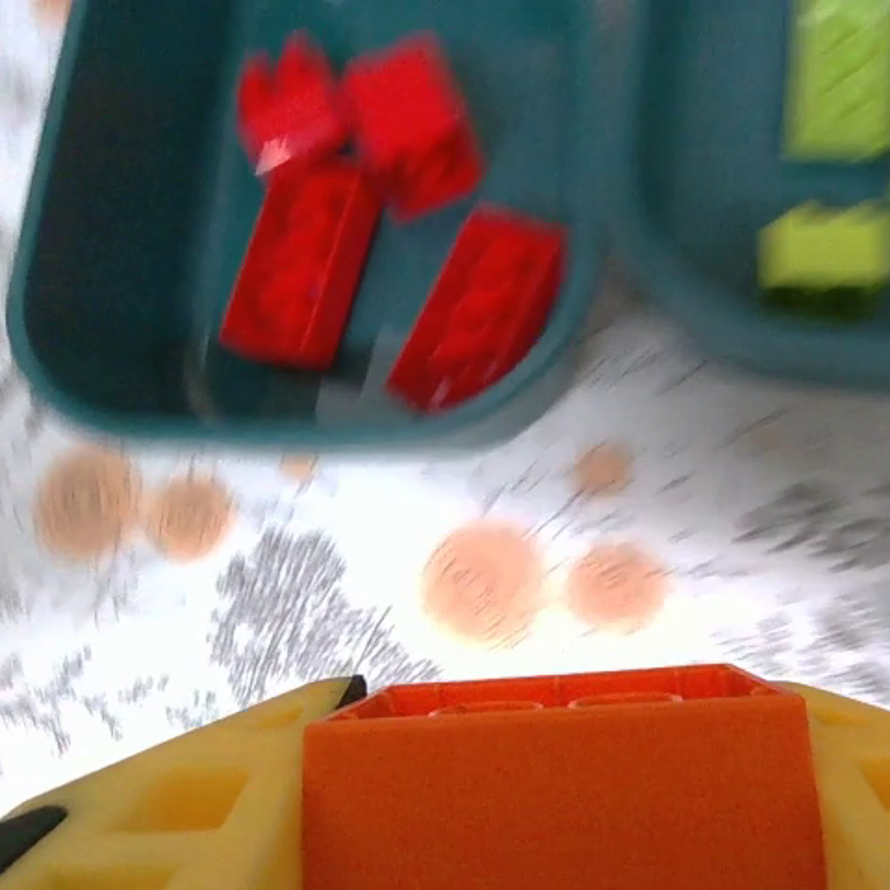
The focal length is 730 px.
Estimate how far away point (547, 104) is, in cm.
26.4
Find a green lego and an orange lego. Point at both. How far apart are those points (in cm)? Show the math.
Green lego: pixel (848, 110), depth: about 23.4 cm
Orange lego: pixel (642, 779), depth: about 6.2 cm
Offset in the image plane: about 16.4 cm
Depth offset = 23.4 - 6.2 = 17.2 cm
Total distance = sqrt(offset in the image plane^2 + depth offset^2) = sqrt(16.4^2 + 17.2^2) = 23.8 cm
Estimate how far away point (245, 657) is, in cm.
23.3
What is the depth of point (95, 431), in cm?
18.6
